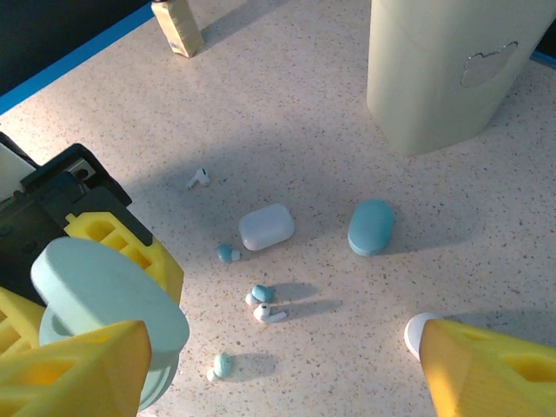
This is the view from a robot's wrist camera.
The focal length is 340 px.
Operator: The distance from the gripper fingertips to the white stemmed earbud near (261, 313) is what? Tell me briefly.
Robot: 247 millimeters in a straight line.
